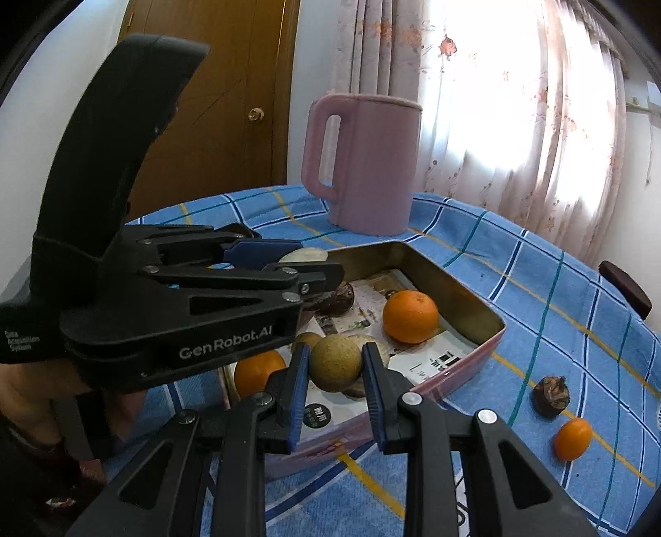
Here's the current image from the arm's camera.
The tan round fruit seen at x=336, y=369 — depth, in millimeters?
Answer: The camera is 106mm from the tan round fruit seen at x=336, y=369.
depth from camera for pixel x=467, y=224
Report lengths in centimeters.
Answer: Roughly 36.6cm.
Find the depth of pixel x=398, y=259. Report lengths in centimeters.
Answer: 26.9cm or so.
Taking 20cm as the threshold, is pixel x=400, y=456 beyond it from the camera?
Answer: No.
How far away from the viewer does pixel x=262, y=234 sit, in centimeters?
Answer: 34.8cm, roughly.
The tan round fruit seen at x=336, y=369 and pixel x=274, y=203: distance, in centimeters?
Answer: Looks like 36.1cm.
